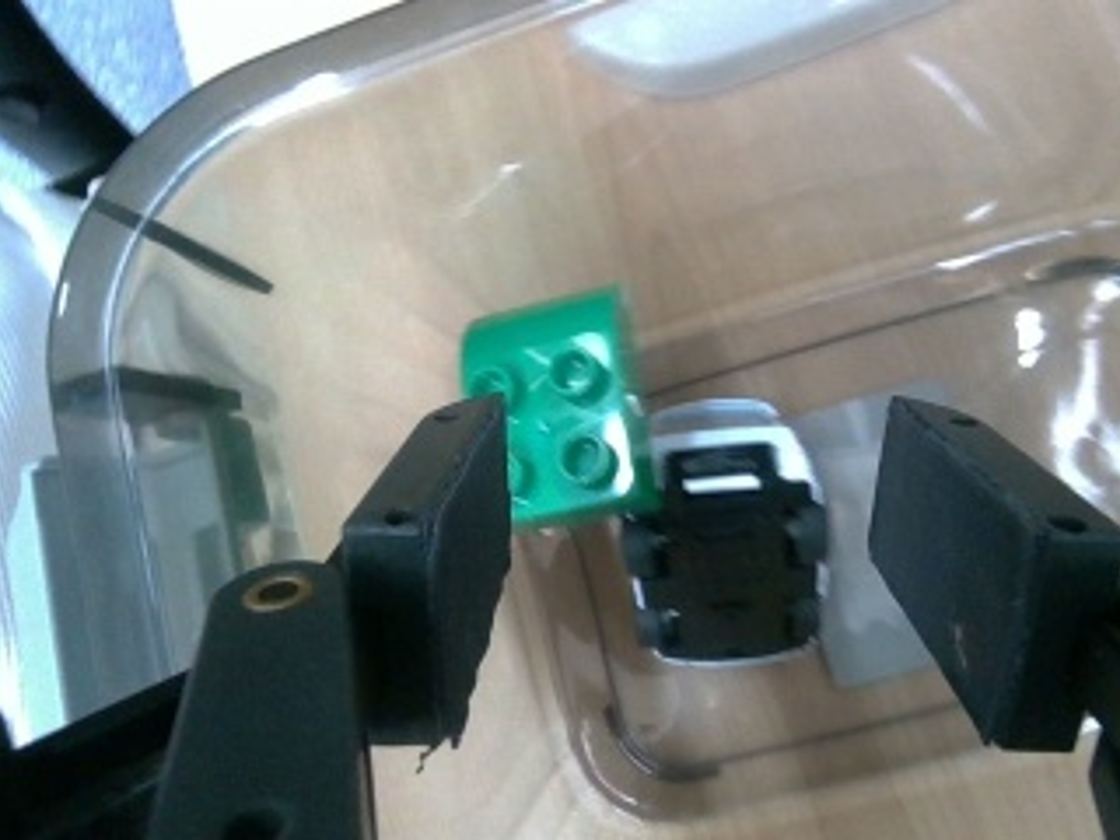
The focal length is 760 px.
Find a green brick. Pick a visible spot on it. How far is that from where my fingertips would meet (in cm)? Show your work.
Where the fingertips would meet: pixel (678, 462), depth: about 11.2 cm
Green brick: pixel (565, 400), depth: about 14.0 cm
Forward = object depth - fingertip depth = 14.0 - 11.2 = 2.8 cm
Right of the fingertips: about -1.9 cm
Down from the fingertips: about -1.0 cm
Distance = sqrt(forward^2 + right^2 + down^2) = sqrt(2.8^2 + (-1.9)^2 + (-1.0)^2) = 3.5 cm
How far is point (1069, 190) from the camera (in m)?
0.21
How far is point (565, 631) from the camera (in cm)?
20.7
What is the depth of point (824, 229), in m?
0.21
